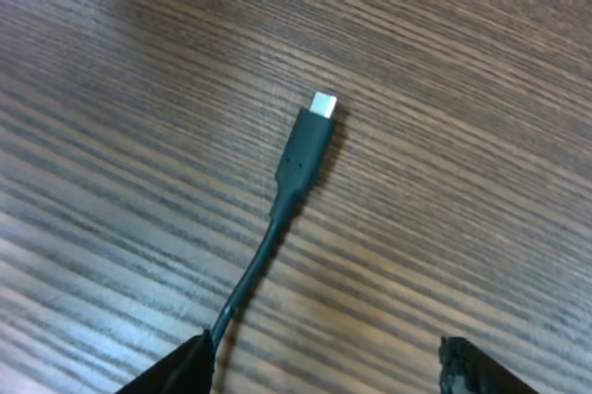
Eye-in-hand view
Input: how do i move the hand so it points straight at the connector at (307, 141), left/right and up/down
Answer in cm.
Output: left: 0.7 / up: 4.3
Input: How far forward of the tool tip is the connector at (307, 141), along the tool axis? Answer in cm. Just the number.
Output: 4.3
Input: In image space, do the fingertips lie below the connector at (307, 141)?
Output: yes
